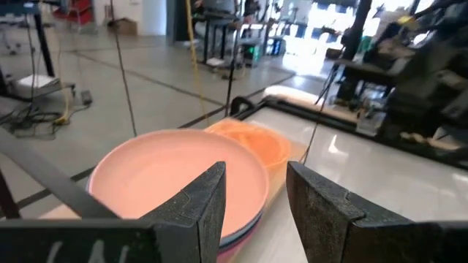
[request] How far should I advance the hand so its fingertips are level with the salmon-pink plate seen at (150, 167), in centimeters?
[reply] 18.4 centimeters
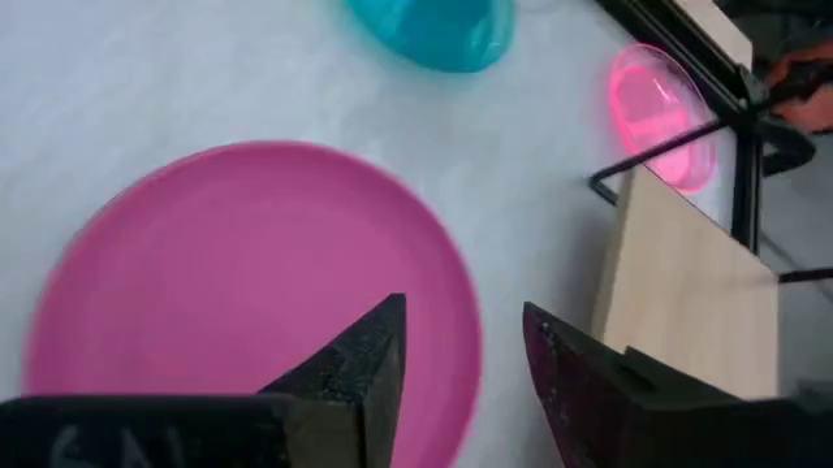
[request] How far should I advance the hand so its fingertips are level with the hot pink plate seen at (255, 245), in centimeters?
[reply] 10.6 centimeters
